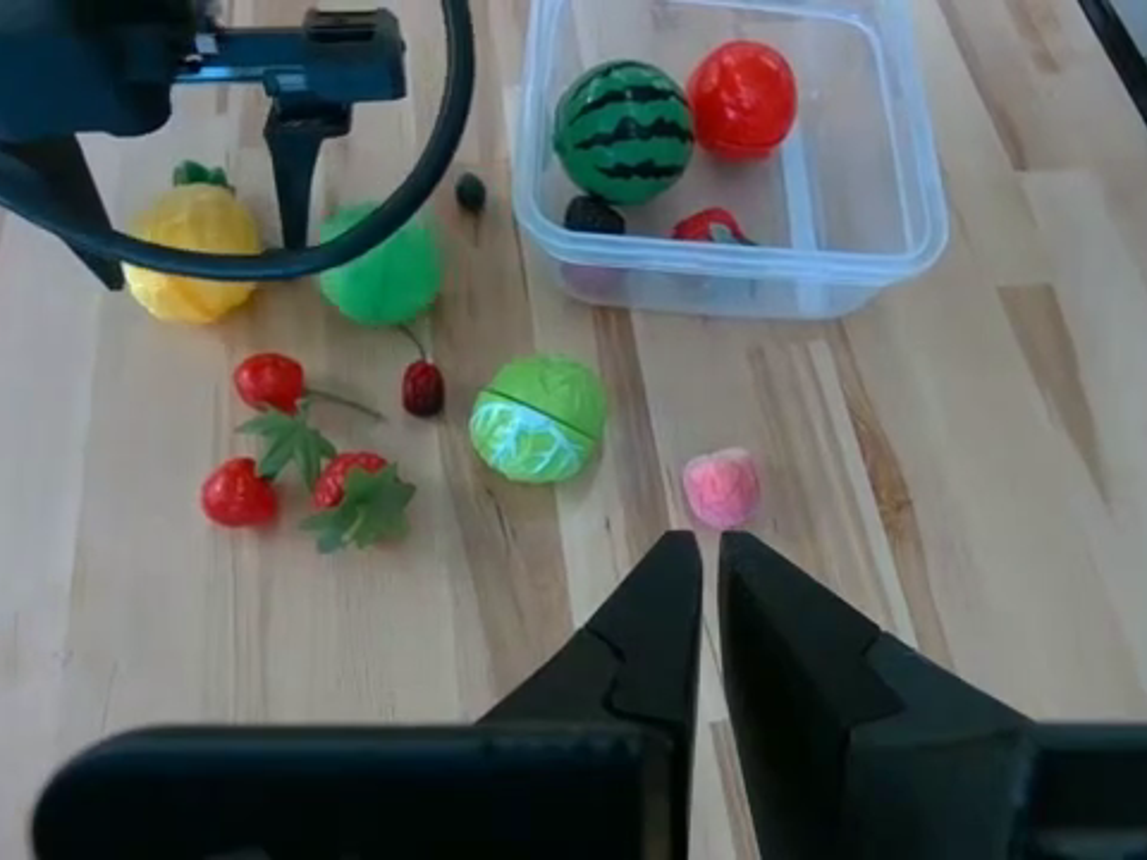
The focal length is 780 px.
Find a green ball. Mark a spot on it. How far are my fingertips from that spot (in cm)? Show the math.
Where the fingertips would meet: at (723, 573), depth ~ 11.0 cm
Green ball: at (541, 407), depth ~ 28.5 cm
Ahead = object depth - fingertip depth = 28.5 - 11.0 = 17.5 cm
Right of the fingertips ~ -5.1 cm
Down from the fingertips ~ -3.0 cm
Straight-line distance = sqrt(ahead**2 + right**2 + down**2) = sqrt(17.5**2 + (-5.1)**2 + (-3.0)**2) = 18.5 cm
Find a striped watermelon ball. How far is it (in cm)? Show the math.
Position in the image: (627, 115)
Edge pixels: (576, 182), (676, 82)
Apparent size = sqrt((676 - 576)**2 + (182 - 82)**2) = 141 px
Actual size ~ 6.1 cm
Depth = focal length * actual size / apparent size = 780 * 6.1 / 141 = 33.7 cm
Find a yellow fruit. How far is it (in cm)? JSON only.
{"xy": [197, 218], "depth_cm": 30.3}
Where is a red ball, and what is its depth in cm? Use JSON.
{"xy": [744, 87], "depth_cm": 34.9}
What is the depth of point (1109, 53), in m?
0.464
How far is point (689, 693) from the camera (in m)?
0.064
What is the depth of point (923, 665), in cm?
6.8
